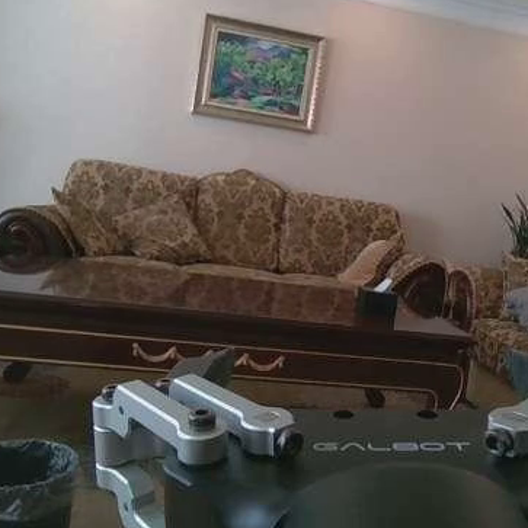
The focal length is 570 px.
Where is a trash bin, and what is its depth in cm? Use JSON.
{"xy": [8, 504], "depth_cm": 106.2}
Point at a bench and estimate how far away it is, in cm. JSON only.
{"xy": [178, 313], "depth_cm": 168.8}
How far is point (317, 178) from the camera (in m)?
3.89
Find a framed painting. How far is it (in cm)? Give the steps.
Position in the image: (258, 74)
Edges: (199, 63), (320, 83)
Apparent size = √((320 − 199)² + (83 − 63)²) = 123 px
Actual size ≈ 79.3 cm
Depth = focal length × actual size / apparent size = 570 × 79.3 / 123 = 367.5 cm
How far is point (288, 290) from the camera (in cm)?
237.7
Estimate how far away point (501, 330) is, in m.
2.48
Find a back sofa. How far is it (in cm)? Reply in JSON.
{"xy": [213, 227], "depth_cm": 344.5}
